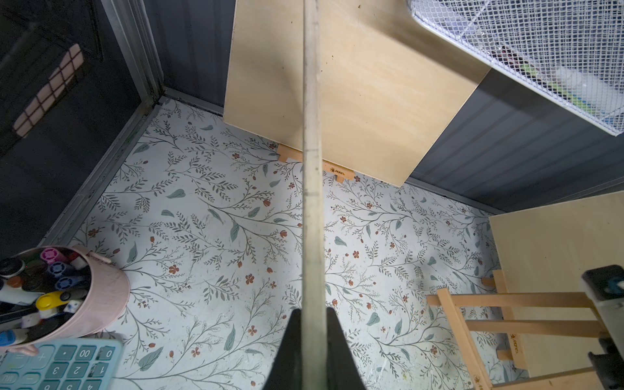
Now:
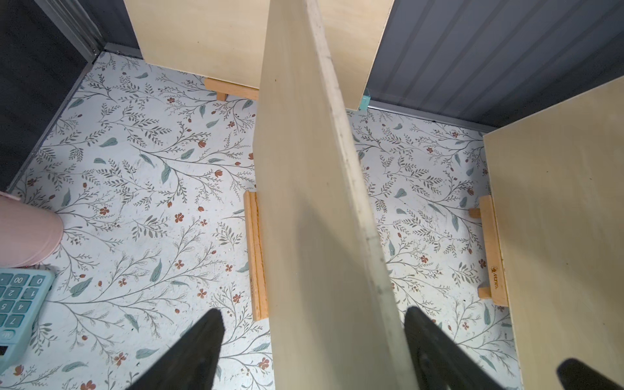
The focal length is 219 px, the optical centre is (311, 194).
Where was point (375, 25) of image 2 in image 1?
[434, 132]
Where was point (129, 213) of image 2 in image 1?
[200, 272]
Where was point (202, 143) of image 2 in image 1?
[267, 202]
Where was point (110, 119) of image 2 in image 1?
[177, 169]
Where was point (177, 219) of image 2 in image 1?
[248, 281]
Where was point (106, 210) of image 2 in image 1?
[176, 268]
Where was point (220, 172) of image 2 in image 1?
[285, 232]
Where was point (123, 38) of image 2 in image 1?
[185, 86]
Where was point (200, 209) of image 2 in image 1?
[269, 270]
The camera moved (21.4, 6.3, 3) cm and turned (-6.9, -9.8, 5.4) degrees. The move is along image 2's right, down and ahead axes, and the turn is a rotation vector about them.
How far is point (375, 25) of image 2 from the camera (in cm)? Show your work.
Same point in image 1: (434, 132)
Lens distortion: small, but non-square pixels can throw off triangulation
Depth ≈ 36.8 cm
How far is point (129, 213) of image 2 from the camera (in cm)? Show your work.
Same point in image 1: (200, 272)
Lens distortion: small
Without the rotation = (200, 272) rotated by (6.9, 9.8, -5.4) degrees = (252, 247)
Parallax in x = 252 − 129 = 123 px
Pixels from centre = 252 − 311 = -59 px
Depth = (focal length × move right − pixels from centre × move ahead) ÷ parallax = (219 × 21.4 − (-59) × 3) ÷ 123 = (4686.6 − (-177)) ÷ 123 = 4863.6 ÷ 123 = 39.5 cm
